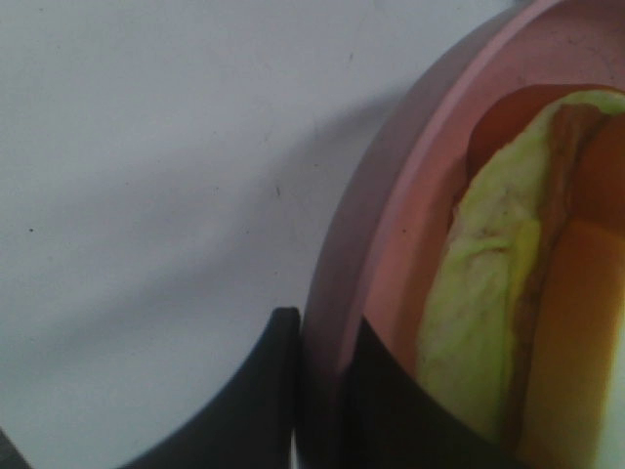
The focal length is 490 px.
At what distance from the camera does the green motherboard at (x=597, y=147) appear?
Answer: I can't spot any green motherboard.
At which pixel can you see a sandwich, and how far away, in meters?
Answer: (x=498, y=323), 0.123 m
